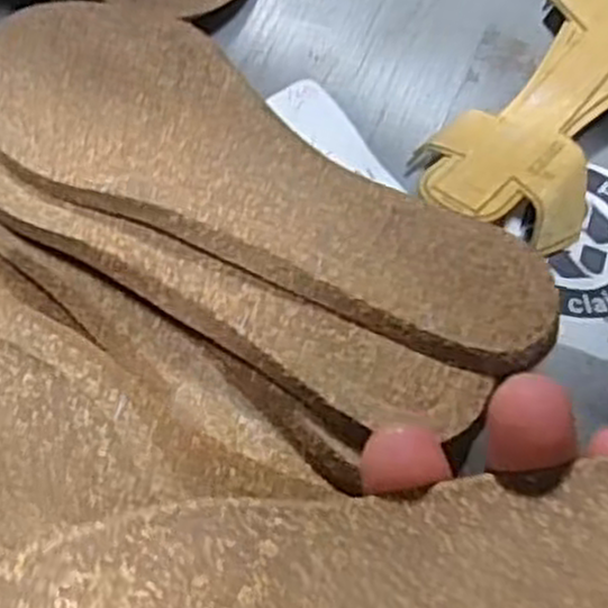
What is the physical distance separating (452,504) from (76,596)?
0.083m

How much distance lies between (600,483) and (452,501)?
32 millimetres

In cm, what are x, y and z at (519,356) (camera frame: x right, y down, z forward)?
(6.5, 1.5, 26.5)

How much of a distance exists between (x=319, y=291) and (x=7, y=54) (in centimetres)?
15.0

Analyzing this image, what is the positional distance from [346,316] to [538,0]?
9.03 inches

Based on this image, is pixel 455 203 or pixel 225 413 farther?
pixel 455 203

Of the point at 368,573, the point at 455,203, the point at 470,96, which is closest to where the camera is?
the point at 368,573

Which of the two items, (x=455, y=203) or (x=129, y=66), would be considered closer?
(x=129, y=66)

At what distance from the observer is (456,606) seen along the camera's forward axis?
0.183m

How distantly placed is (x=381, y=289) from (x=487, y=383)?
0.042 metres

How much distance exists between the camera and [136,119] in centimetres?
27.6

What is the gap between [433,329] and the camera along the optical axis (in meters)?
0.264

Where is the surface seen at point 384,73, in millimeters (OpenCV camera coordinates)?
(38, -108, 388)

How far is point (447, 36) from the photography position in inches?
15.81

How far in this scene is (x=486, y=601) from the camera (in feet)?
0.595

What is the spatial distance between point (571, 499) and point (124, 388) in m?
0.120

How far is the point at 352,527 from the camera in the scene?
200mm

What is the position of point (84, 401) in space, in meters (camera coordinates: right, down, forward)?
(-0.062, 0.027, 0.243)

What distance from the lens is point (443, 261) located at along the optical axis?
0.278 meters

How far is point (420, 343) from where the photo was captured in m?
0.266

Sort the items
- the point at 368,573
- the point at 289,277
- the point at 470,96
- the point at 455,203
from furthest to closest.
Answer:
the point at 470,96
the point at 455,203
the point at 289,277
the point at 368,573

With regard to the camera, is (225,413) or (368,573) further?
(225,413)

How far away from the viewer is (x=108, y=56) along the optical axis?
0.294 meters
